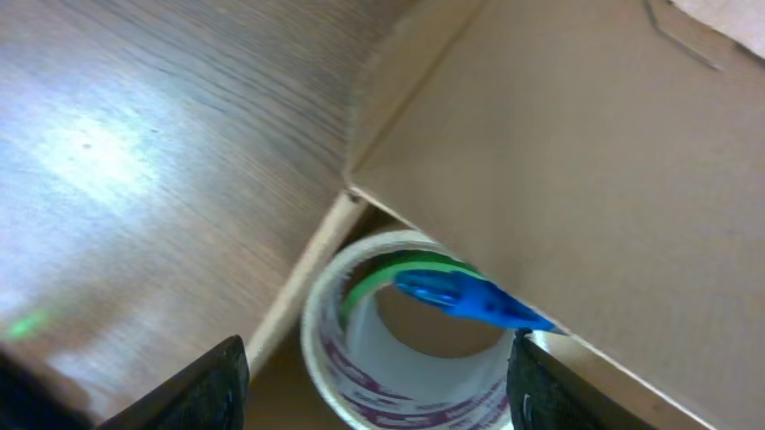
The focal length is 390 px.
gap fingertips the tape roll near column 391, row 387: 0.094m
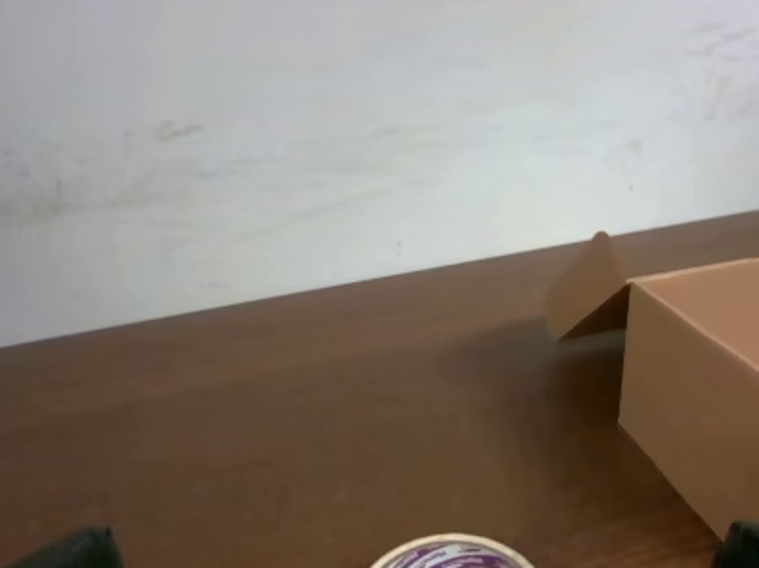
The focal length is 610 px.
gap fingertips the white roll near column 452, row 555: 0.213m
